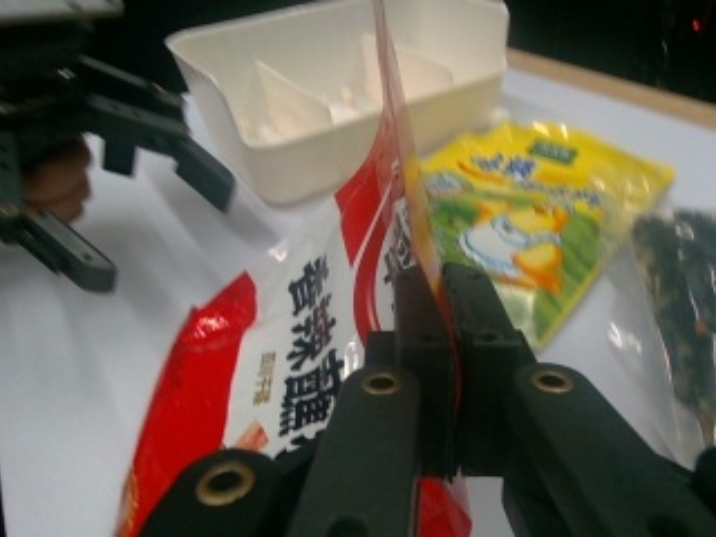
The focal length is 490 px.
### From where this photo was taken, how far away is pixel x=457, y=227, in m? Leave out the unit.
0.265

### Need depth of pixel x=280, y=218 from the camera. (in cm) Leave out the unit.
33.2

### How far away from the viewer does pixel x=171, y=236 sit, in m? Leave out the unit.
0.327

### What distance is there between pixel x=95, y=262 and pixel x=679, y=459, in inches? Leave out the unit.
9.8

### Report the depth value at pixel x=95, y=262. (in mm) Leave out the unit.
209

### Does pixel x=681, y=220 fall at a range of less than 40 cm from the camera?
yes

